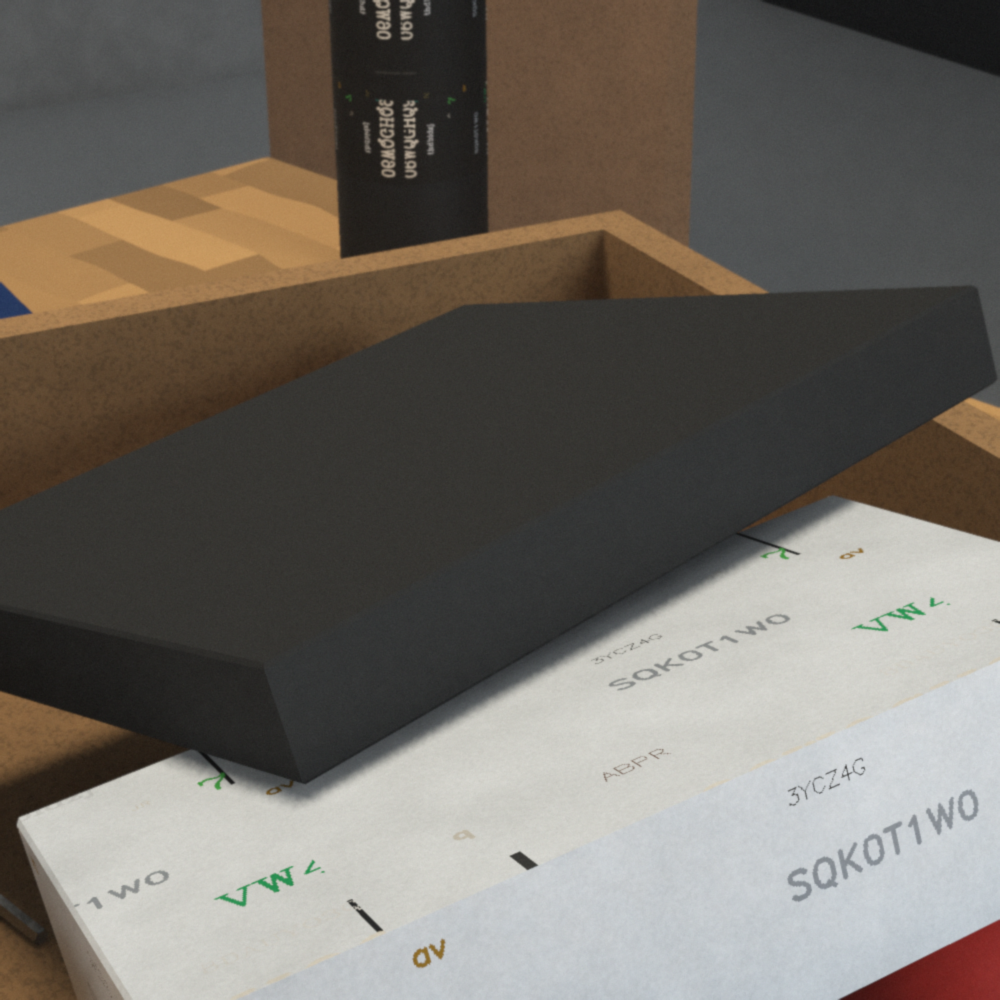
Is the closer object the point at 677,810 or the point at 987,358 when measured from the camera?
the point at 677,810

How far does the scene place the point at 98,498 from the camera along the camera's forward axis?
0.464 metres

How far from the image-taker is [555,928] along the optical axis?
0.283 meters

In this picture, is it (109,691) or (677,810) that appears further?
(109,691)

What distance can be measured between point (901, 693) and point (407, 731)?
0.275ft

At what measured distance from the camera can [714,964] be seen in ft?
0.965

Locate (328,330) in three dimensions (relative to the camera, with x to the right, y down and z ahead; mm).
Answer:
(-50, -49, 590)

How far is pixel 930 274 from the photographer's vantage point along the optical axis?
318.2cm

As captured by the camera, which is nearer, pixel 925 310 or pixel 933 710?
pixel 933 710

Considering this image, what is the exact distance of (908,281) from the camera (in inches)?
124.21

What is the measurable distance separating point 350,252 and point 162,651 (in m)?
0.469

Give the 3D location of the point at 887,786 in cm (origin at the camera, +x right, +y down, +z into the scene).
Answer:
(5.8, 4.3, 30.2)

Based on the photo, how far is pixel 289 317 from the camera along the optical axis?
583 mm

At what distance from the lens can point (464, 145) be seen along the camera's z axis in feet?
2.552

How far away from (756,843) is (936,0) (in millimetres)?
4297

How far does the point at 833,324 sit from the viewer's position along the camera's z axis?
1.394 ft

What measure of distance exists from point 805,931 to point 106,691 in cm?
14.3

